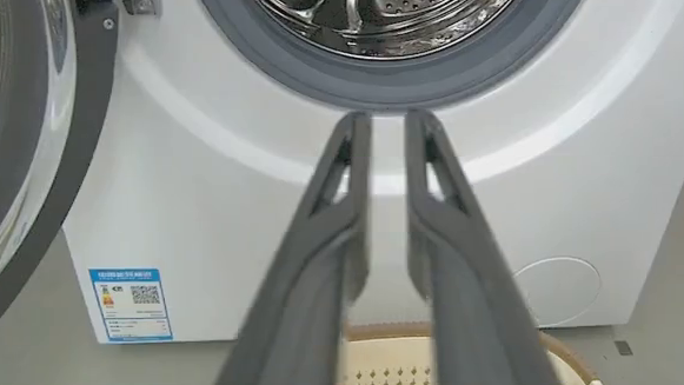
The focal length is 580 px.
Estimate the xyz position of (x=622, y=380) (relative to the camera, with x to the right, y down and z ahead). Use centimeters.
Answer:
(31.7, 21.4, 65.9)

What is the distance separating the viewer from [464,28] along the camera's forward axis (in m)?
0.515

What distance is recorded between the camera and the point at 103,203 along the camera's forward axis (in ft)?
1.814

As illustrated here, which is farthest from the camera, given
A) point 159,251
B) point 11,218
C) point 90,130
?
point 159,251

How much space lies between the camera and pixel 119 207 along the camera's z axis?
0.555 meters

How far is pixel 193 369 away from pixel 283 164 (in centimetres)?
27.8

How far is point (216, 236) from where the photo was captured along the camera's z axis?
578 mm

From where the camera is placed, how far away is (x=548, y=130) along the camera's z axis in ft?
1.703

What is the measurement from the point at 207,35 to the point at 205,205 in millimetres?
162

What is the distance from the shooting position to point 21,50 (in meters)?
0.324

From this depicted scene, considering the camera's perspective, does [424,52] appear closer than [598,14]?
No

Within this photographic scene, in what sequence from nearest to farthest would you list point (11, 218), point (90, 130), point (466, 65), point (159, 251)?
point (11, 218)
point (90, 130)
point (466, 65)
point (159, 251)

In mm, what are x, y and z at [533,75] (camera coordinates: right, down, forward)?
(171, -102, 491)

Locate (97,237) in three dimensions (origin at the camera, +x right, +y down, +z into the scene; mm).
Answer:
(-229, 40, 578)

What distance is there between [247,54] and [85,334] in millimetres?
422

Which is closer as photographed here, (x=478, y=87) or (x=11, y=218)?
(x=11, y=218)

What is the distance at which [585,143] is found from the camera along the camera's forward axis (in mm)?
513

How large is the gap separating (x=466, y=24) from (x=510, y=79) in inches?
2.76

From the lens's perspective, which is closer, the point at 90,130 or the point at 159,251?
the point at 90,130

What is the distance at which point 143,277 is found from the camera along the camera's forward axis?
611mm

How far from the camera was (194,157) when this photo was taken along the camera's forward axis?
52.2cm

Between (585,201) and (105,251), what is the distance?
1.535ft

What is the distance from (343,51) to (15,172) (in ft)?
0.946
